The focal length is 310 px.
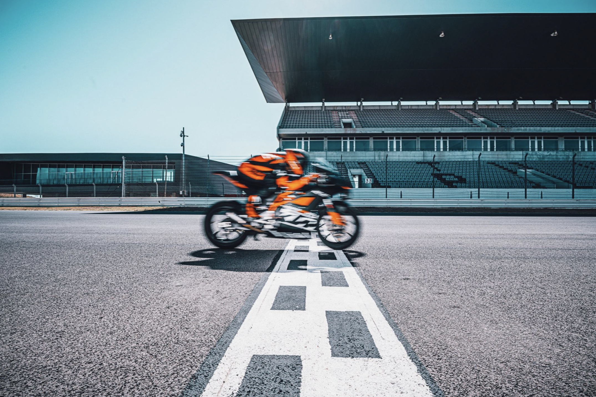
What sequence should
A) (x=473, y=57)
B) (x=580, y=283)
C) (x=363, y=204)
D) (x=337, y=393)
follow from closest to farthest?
(x=337, y=393)
(x=580, y=283)
(x=363, y=204)
(x=473, y=57)

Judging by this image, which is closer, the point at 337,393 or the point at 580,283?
the point at 337,393

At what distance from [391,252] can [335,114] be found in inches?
1338

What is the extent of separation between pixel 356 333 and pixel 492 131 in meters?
37.1

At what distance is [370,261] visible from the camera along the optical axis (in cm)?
356

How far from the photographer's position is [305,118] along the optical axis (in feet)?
116

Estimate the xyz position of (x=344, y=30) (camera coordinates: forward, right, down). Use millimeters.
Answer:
(26609, 3943, -14133)

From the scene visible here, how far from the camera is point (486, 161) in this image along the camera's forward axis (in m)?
28.3

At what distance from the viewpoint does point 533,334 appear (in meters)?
1.69

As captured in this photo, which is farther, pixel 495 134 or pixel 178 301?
pixel 495 134

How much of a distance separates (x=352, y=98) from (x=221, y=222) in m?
36.1

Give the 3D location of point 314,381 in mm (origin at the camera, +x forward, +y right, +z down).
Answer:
(1197, 65, 710)

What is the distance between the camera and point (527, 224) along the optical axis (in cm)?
824

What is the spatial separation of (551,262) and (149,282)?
423cm

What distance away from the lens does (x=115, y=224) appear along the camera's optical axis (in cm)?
746

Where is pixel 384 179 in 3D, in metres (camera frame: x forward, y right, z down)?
(25.43, 6.99, -1.54)

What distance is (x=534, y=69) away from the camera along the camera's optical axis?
98.7 feet

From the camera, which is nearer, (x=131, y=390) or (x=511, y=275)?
(x=131, y=390)

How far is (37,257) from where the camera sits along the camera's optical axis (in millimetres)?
3685

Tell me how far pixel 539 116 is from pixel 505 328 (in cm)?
4174

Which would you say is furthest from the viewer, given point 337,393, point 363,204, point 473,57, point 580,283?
point 473,57

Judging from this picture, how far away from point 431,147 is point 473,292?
34025 mm

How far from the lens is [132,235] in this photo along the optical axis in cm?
558
